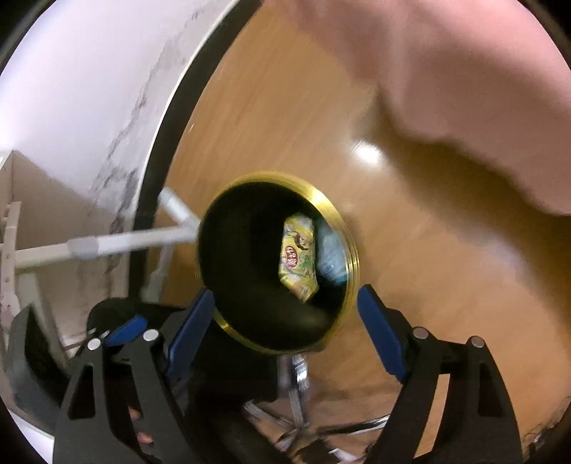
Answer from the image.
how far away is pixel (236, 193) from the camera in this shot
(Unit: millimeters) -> That's 319 millimeters.
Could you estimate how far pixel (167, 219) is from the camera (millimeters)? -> The depth is 705 millimeters.
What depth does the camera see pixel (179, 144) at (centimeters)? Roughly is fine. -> Looks like 67 centimeters.
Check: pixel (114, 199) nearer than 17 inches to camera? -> No.
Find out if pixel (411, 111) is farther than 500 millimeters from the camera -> No.
